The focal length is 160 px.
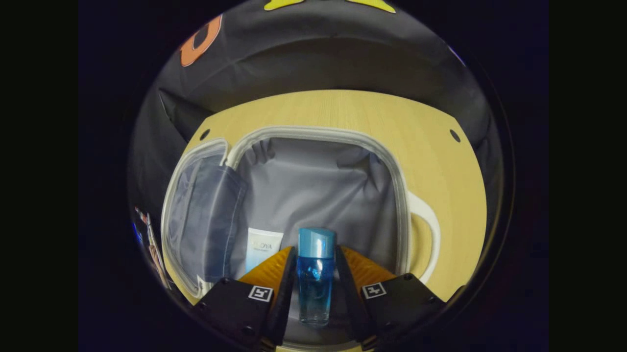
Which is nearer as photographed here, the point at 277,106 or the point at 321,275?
the point at 321,275

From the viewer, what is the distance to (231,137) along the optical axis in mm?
351

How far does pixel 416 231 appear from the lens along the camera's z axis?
17.8 cm

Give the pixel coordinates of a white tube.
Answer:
[262, 249]

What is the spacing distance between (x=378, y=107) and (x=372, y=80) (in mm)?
122

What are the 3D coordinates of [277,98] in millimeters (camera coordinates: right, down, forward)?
(-123, -300, 431)

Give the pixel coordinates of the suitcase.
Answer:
[313, 195]

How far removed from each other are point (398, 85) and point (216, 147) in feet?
1.67

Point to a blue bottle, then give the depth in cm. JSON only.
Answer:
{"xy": [315, 278], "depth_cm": 11.8}

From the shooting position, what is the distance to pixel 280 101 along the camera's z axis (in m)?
0.41

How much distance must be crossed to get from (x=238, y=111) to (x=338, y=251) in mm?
537

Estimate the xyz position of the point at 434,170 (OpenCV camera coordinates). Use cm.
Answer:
(22.0, -1.8, 22.3)

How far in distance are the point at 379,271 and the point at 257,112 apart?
19.42 inches

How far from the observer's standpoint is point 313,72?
358 millimetres

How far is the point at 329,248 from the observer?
5.30 inches

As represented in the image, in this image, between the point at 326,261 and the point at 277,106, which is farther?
the point at 277,106

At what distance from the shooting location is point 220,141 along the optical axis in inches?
9.36

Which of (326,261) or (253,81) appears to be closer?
(326,261)

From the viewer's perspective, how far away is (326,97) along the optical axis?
386 mm

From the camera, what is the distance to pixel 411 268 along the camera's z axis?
0.498ft
